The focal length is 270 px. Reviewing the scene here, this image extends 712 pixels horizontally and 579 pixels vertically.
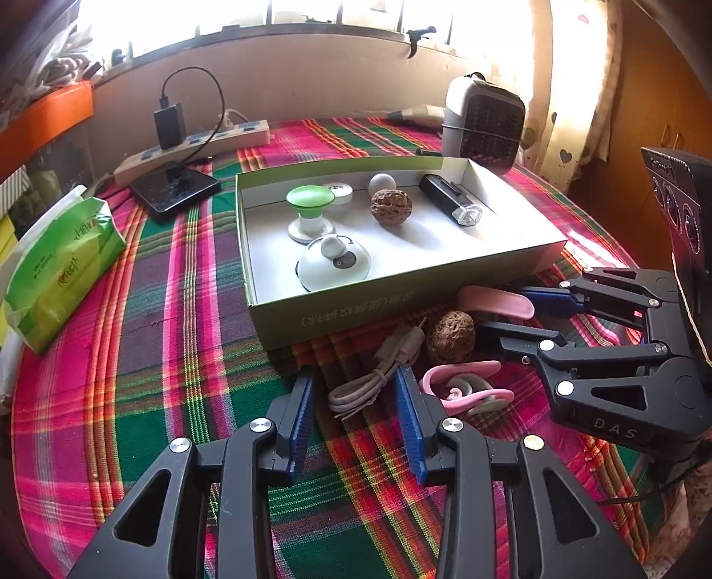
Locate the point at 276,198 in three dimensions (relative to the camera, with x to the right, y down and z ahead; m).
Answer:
(-0.069, -0.090, 0.218)

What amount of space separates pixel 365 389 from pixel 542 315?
0.142 metres

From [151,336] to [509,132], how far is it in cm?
42.8

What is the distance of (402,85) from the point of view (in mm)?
471

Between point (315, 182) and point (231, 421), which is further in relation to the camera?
point (315, 182)

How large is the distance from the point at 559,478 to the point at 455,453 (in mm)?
33

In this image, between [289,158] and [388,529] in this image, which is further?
[289,158]

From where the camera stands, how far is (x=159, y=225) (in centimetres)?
20.0

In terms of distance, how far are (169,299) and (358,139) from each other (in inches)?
14.06

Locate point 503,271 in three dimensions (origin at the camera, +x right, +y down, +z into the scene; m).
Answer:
(0.100, -0.021, 0.165)

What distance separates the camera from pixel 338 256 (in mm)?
150

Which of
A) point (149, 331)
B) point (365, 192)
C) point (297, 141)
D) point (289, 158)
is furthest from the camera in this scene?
point (297, 141)

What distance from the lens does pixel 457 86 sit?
9.35 inches

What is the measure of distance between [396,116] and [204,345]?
1.744ft

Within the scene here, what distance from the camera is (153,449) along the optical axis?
0.302ft

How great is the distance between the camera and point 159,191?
22.7cm

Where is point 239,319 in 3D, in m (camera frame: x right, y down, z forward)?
(-0.066, 0.010, 0.145)

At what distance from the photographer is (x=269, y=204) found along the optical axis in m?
0.219

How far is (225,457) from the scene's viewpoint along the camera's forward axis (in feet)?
0.201

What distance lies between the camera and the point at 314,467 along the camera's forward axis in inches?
3.98

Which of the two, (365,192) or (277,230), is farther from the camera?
(365,192)

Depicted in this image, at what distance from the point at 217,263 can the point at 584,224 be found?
46.2 centimetres

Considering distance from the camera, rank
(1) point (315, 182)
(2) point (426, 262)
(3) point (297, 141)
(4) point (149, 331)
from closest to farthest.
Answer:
(4) point (149, 331), (2) point (426, 262), (1) point (315, 182), (3) point (297, 141)
